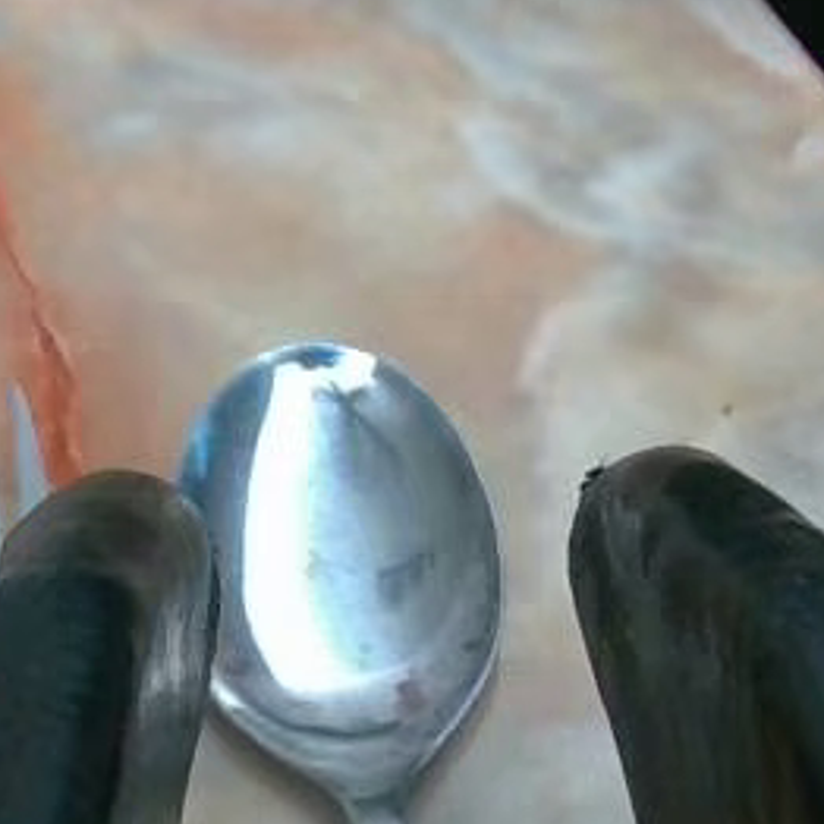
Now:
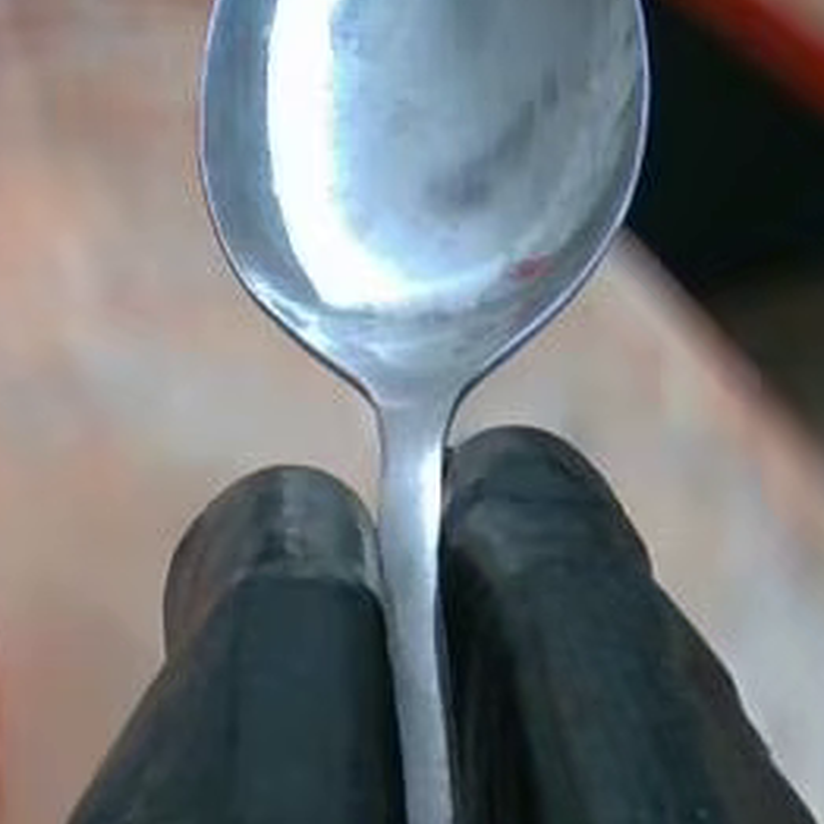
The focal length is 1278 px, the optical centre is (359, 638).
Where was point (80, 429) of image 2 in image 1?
[159, 134]
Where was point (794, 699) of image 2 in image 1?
out of view
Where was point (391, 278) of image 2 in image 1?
moved
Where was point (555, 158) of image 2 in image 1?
moved
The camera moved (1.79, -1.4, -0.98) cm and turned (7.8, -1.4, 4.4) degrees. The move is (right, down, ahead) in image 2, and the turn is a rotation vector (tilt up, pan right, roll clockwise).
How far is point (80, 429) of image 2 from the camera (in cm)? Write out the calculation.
In image 1: (159, 134)
Lens distortion: small
Corrected for the turn = (159, 134) rotated by (-7.8, 1.4, -4.4) degrees = (169, 342)
Shift in x = 169 - 80 = 89 px
Pixels from centre = 169 - 359 = -190 px
Depth = (focal length * move right - pixels from centre * move ahead) / shift = (1278 * 1.79 - (-190) * (-0.98)) / 89 = (2287.62 - 186.2) / 89 = 2101.42 / 89 = 23.6 cm
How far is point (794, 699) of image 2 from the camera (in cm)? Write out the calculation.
In image 1: out of view, so can't triangulate
Depth ~ 18.4 cm
